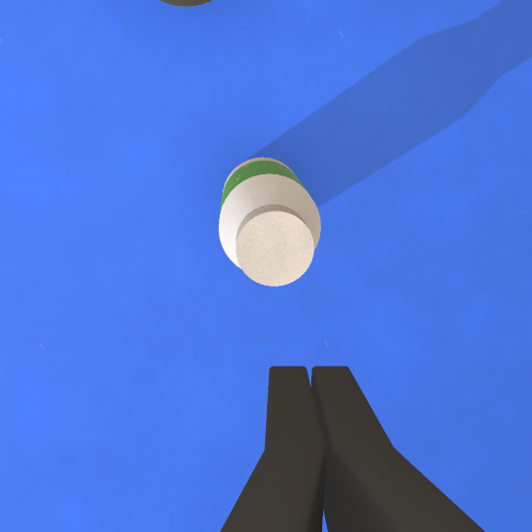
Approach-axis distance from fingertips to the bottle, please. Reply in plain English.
About 105 mm, forward only.
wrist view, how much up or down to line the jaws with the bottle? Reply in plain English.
I'd say 13 mm up.
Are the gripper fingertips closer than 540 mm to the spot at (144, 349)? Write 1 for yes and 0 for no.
1
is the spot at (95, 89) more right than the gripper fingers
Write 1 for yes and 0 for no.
0
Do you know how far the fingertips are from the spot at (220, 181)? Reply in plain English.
213 mm away.
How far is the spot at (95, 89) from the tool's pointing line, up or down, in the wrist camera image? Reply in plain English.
Go 63 mm up.
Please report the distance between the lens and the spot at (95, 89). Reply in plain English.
It's 289 mm away.
